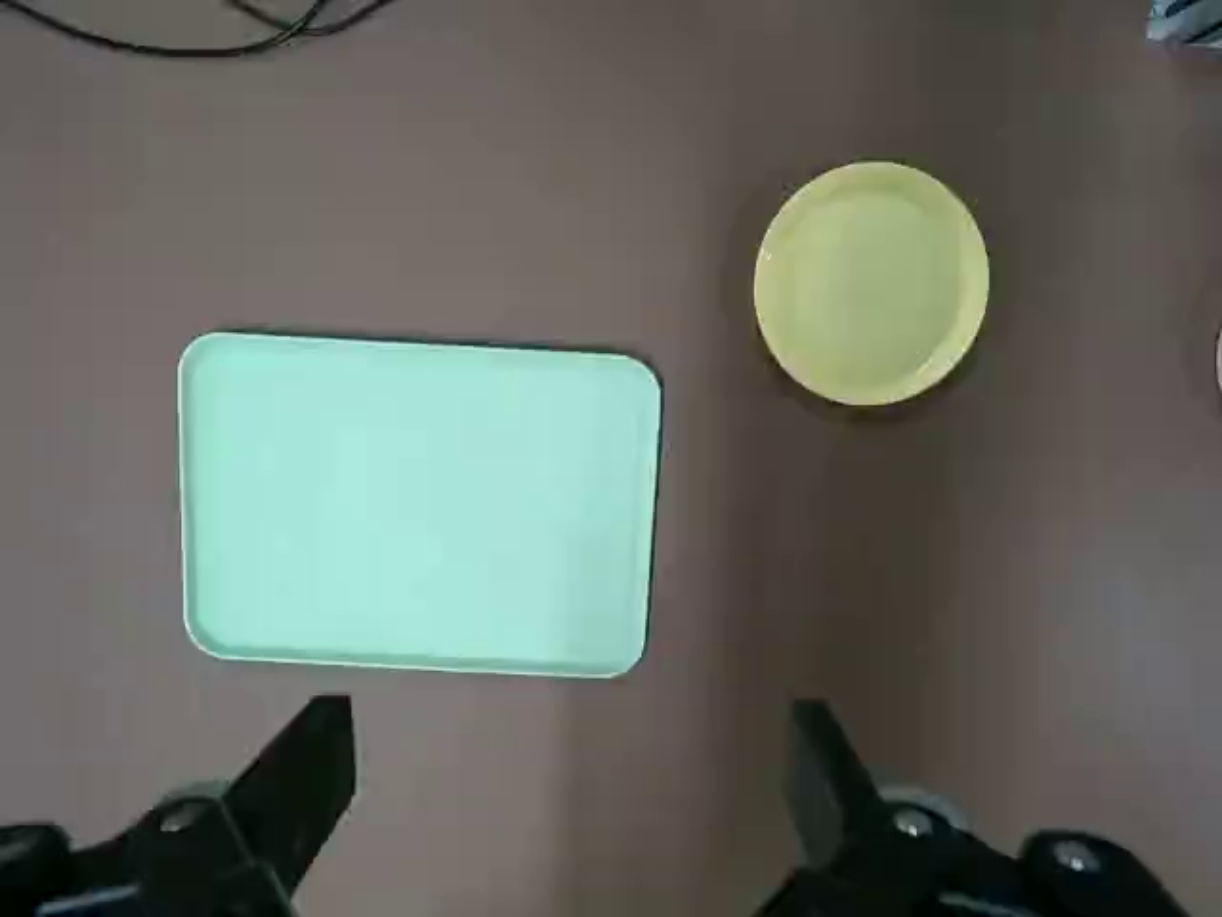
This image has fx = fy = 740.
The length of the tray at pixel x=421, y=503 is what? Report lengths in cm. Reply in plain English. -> Judging from the image, the tray at pixel x=421, y=503 is about 38.9 cm long.
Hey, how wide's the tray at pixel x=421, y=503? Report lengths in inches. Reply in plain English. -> Edge to edge, the tray at pixel x=421, y=503 spans 10.7 in.
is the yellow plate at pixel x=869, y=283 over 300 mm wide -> no
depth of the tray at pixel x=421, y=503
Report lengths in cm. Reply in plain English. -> The tray at pixel x=421, y=503 has a depth from the camera of 60.7 cm.
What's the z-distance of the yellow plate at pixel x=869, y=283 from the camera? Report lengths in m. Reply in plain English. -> From the lens, the yellow plate at pixel x=869, y=283 is about 0.590 m away.
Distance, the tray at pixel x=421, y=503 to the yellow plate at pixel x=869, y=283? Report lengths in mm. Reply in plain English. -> A straight line from the tray at pixel x=421, y=503 to the yellow plate at pixel x=869, y=283 would be 403 mm long.
